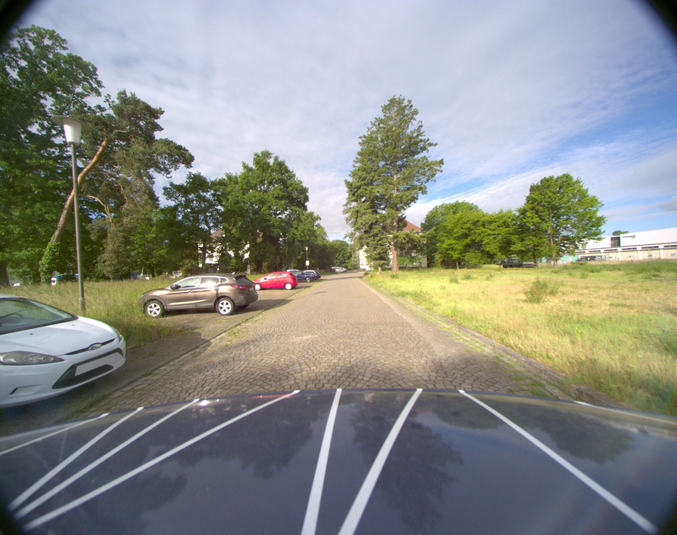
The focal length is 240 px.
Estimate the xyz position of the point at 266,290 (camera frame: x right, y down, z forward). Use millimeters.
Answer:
(-6137, 1715, 19829)

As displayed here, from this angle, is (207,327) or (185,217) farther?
(185,217)

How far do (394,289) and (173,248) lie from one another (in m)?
39.9

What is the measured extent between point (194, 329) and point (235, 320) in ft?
4.70

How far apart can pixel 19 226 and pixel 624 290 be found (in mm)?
42260

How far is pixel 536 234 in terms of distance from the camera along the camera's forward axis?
1293 inches

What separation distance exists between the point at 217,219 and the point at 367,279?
29148 millimetres

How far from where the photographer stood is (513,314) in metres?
7.18

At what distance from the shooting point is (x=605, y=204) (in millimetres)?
26330

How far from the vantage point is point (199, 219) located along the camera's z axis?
37404 millimetres

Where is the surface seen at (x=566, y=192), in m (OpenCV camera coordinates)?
(25.38, -8.74, 26.66)

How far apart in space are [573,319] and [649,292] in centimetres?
687

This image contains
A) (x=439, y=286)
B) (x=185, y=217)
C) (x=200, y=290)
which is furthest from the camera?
(x=185, y=217)

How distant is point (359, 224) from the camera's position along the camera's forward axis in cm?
4076

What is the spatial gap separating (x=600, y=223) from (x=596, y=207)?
2411 mm

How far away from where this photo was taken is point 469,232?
4346 cm

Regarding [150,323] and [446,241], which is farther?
[446,241]

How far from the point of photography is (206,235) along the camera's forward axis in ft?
111

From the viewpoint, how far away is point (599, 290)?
11294mm

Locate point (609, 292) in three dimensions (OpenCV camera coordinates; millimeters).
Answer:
(11094, 930, 9787)

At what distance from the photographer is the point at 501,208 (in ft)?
130

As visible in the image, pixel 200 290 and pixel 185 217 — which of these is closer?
pixel 200 290

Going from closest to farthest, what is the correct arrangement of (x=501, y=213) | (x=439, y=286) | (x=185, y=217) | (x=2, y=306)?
(x=2, y=306) → (x=439, y=286) → (x=185, y=217) → (x=501, y=213)
